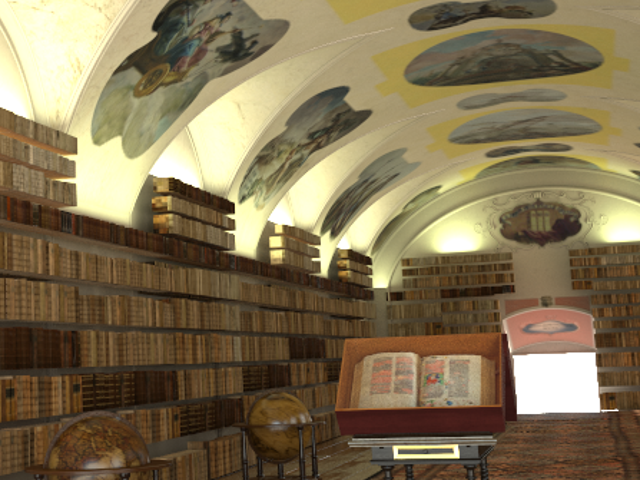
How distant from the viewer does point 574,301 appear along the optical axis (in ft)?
132

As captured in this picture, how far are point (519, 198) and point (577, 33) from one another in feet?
58.9

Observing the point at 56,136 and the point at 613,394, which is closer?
the point at 56,136

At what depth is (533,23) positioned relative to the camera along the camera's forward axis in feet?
74.1

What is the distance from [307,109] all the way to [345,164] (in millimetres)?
6658

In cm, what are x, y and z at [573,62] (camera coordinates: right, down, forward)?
(494, -350, 2548)

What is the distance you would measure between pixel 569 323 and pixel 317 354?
44.0 ft

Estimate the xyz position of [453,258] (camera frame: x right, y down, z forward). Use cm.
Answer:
(408, 55, 4029)

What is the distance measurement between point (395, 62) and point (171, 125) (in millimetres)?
5837

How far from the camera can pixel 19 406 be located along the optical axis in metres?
14.3

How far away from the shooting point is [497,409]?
31.8 feet

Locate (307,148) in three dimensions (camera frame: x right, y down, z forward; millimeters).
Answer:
(-277, -1932, 26820)

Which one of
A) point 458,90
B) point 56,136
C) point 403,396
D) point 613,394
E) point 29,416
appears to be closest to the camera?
point 403,396

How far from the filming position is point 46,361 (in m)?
15.1

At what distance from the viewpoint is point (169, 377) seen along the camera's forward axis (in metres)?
19.6

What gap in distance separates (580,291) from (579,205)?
2.64m

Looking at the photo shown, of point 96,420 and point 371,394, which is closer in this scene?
point 371,394

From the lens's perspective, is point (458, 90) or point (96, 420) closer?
point (96, 420)

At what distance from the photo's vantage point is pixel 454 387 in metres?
9.93

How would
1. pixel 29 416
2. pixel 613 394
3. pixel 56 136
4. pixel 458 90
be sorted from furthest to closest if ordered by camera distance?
pixel 613 394, pixel 458 90, pixel 56 136, pixel 29 416

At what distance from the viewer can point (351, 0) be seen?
64.5 ft

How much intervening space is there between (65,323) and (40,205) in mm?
1809

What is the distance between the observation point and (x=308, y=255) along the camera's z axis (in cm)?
3086
